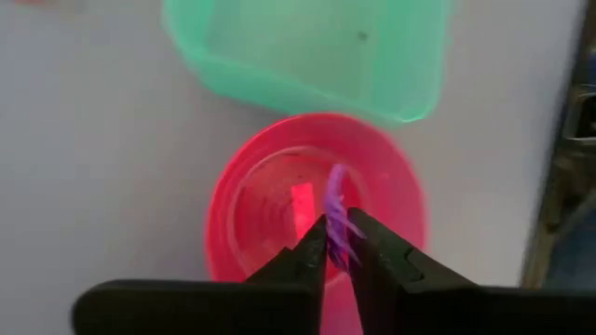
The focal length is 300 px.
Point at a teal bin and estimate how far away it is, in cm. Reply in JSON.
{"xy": [299, 56], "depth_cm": 19.9}
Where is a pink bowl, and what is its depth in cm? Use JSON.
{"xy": [265, 208], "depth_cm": 18.3}
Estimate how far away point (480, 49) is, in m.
0.250
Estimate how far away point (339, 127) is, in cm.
16.0
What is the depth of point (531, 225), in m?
0.263
